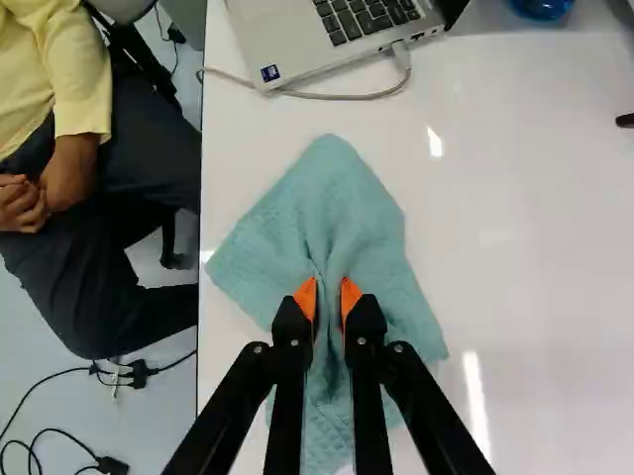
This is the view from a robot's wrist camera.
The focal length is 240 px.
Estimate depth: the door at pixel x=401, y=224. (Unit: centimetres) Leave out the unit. no door in this image
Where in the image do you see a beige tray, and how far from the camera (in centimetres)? no beige tray in this image
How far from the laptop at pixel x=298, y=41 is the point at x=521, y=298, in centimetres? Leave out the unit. 34.7
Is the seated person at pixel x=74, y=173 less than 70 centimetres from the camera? yes
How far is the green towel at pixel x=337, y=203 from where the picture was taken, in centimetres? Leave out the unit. 20.4
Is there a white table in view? yes
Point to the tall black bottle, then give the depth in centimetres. can't see any tall black bottle
